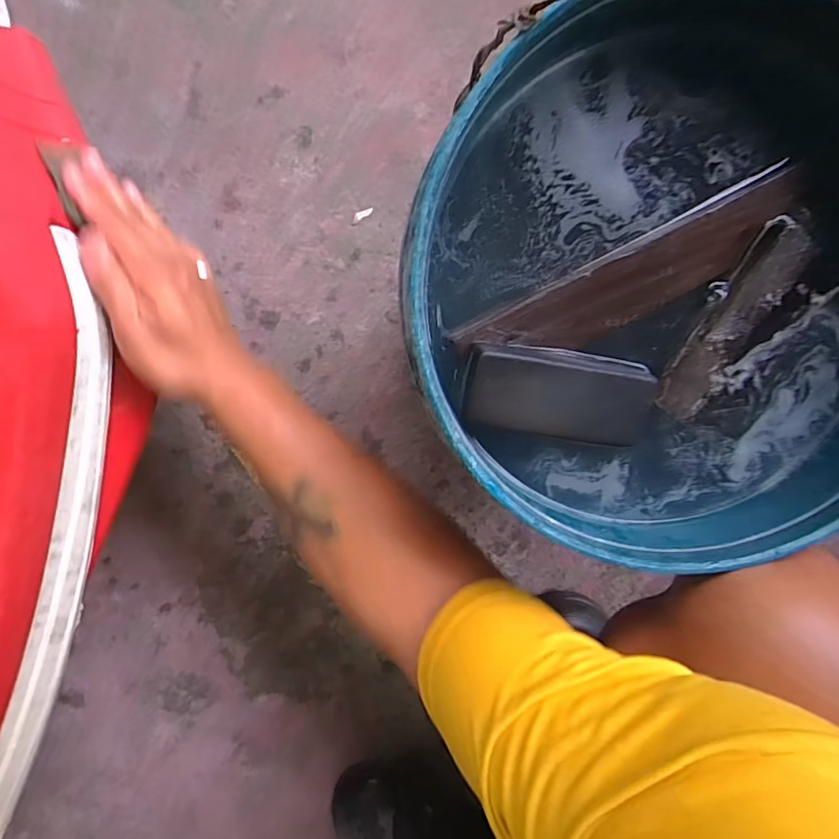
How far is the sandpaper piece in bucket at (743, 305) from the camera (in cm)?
31.8
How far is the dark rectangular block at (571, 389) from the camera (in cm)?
31.0
